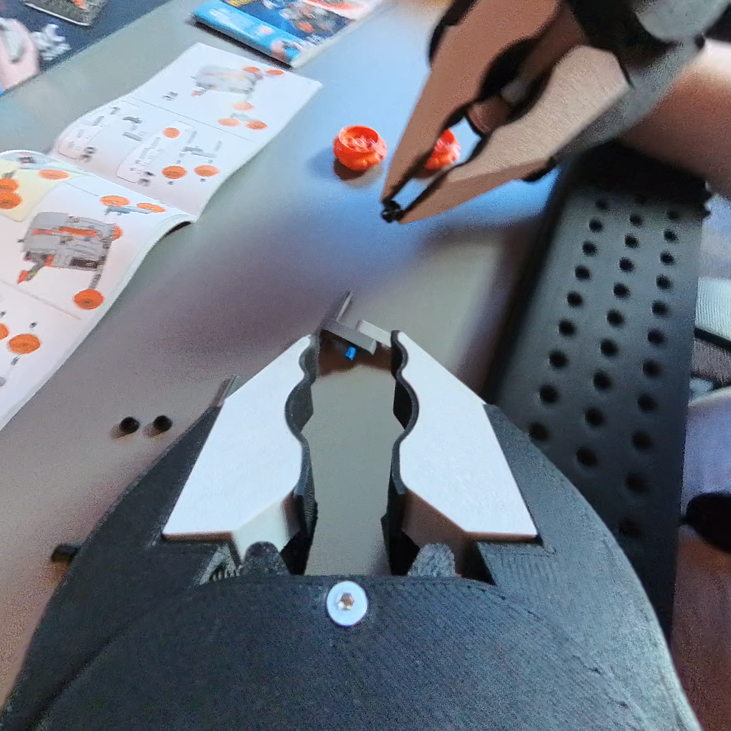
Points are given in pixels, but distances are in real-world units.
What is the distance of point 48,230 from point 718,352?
1.945 ft

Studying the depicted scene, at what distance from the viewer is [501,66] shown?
0.465 feet

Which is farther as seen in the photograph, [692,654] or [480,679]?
[692,654]

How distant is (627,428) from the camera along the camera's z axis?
16.7cm

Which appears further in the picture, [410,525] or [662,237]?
[662,237]

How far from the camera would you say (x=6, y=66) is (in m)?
0.255

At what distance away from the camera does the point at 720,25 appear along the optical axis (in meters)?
0.770

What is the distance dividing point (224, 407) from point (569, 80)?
0.177 metres

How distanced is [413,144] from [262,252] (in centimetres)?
11.9

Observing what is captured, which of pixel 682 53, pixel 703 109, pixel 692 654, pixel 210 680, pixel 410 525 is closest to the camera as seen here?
pixel 210 680

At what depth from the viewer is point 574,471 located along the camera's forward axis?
6.13 inches

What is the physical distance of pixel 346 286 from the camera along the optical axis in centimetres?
21.4

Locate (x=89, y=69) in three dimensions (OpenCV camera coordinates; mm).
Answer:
(-237, -253, 284)

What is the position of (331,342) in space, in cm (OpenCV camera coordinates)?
(-2.1, -1.3, 19.6)

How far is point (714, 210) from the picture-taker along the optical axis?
1.360 metres

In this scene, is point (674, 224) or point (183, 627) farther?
point (674, 224)

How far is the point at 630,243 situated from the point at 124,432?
0.318m

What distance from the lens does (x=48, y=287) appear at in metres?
0.187

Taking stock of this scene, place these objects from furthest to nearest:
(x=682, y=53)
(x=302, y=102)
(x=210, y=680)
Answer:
(x=302, y=102) > (x=682, y=53) > (x=210, y=680)

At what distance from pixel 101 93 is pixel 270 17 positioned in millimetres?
183

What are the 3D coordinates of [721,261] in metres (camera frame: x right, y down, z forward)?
(1.269, -0.372, 1.255)

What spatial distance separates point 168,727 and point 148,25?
496mm

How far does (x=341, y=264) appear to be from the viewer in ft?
0.723
